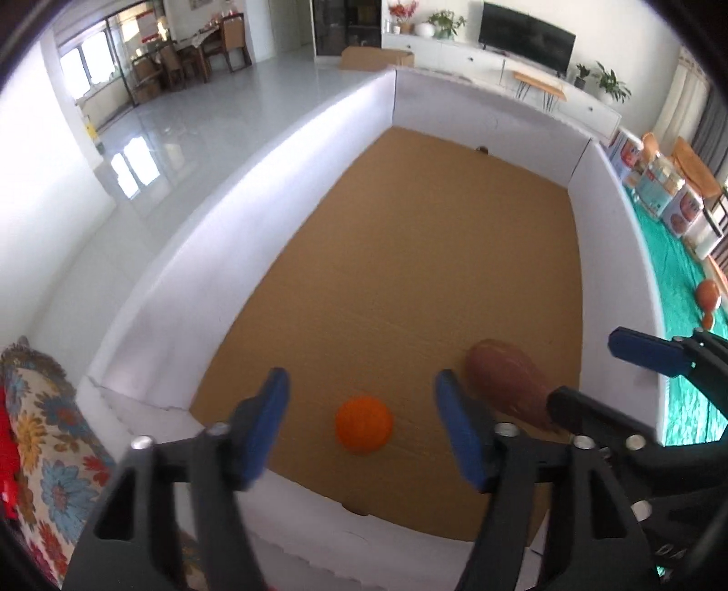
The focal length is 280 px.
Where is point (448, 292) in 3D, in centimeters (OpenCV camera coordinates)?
(7.3, -0.7, 22.6)

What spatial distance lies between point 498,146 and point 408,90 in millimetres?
146

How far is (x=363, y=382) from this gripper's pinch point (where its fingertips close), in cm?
6.3

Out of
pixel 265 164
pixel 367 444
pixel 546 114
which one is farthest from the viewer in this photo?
pixel 546 114

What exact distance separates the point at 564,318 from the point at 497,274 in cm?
8.0

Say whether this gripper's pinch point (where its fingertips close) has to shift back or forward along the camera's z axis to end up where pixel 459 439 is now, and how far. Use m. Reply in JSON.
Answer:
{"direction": "back", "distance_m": 0.043}

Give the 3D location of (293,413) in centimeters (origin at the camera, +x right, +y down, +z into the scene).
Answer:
(-4.5, 7.7, 17.6)

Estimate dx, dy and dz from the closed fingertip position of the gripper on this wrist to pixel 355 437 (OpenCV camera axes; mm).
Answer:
(-3, 50, 30)

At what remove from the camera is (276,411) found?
9.2 centimetres

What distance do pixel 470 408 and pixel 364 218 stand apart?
21.7 cm

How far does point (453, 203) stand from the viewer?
0.281 metres

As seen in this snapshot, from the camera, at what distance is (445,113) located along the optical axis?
1.016 ft

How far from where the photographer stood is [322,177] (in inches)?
10.49

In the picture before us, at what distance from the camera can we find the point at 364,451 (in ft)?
0.526

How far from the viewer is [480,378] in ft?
0.581

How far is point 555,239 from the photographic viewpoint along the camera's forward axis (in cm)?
26.1

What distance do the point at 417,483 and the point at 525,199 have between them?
0.330 metres

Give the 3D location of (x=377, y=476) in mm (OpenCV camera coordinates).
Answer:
(11, 113, 156)

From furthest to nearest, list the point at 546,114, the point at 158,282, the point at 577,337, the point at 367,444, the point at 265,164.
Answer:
the point at 546,114, the point at 577,337, the point at 265,164, the point at 367,444, the point at 158,282

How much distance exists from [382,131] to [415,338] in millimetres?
310

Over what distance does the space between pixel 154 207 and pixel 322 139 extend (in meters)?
0.308

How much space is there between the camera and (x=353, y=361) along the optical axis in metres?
0.197

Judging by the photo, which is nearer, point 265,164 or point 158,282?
point 158,282

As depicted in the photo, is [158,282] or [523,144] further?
[523,144]

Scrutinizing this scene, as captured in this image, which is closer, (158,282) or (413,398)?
(158,282)

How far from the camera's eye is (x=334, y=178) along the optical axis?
0.291m

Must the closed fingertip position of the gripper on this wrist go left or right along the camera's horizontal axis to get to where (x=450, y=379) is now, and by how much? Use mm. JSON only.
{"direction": "right", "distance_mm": 37}
